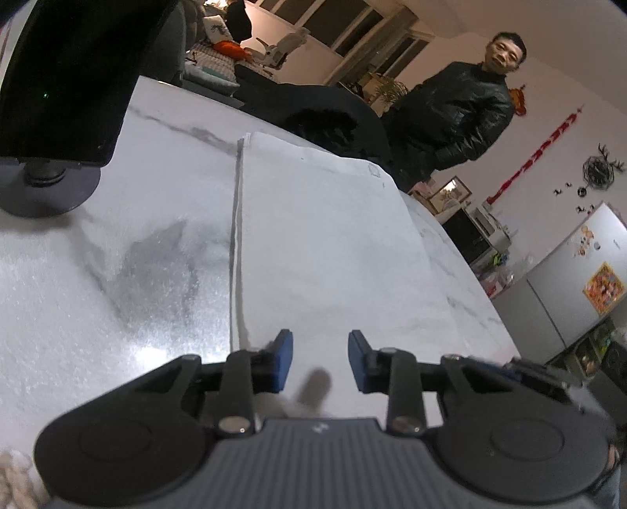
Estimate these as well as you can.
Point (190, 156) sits 0.2 m from the camera.
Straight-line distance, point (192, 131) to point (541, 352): 2.0 m.
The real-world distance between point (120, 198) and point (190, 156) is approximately 0.1 m.
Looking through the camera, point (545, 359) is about 1.4 m away.
